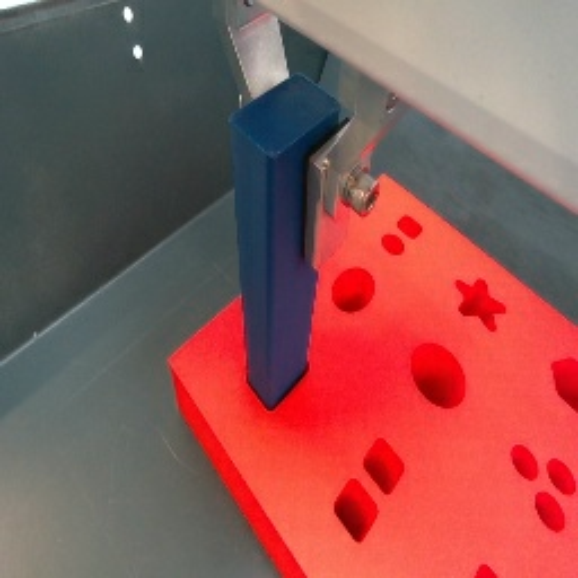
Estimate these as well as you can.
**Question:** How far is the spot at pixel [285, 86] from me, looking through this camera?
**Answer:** About 0.117 m.

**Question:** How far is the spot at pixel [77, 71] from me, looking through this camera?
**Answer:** About 0.235 m.

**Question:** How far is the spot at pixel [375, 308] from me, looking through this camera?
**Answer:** About 0.244 m.

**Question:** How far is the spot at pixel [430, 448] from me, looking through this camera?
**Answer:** About 0.197 m.

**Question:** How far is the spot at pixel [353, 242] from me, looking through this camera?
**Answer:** About 0.274 m.

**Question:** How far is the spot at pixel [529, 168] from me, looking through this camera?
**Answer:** About 0.065 m.

